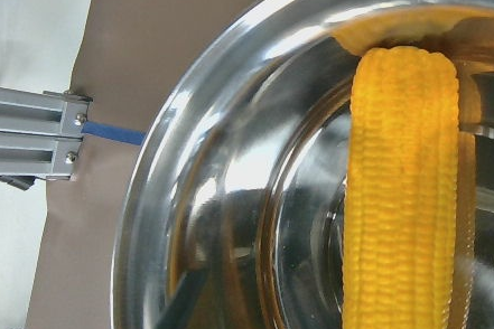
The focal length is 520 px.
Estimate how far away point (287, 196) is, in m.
0.268
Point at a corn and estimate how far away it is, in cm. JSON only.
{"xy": [400, 205], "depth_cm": 20.5}
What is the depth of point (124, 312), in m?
0.211
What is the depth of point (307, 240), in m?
0.271
